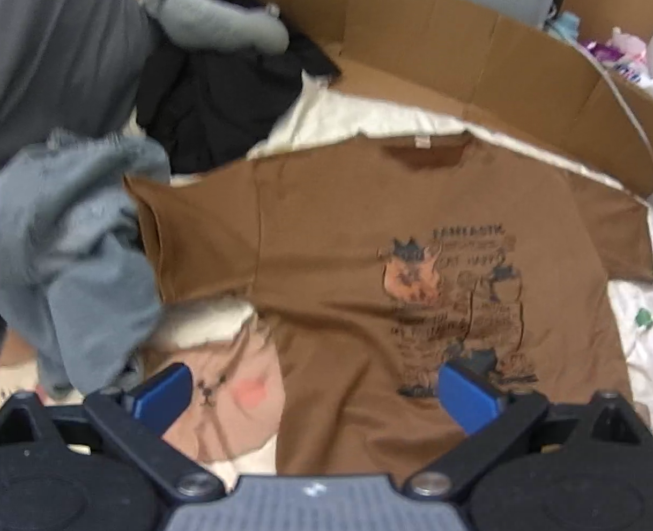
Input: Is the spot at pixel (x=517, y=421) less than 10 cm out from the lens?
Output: Yes.
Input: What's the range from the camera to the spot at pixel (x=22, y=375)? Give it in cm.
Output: 38.8 cm.
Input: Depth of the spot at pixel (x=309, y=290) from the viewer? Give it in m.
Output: 0.475 m.
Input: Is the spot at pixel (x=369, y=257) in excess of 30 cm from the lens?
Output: Yes.
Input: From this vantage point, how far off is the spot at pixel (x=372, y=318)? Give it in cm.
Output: 45.6 cm.
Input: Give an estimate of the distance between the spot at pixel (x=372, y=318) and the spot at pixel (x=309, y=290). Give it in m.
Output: 0.081 m.
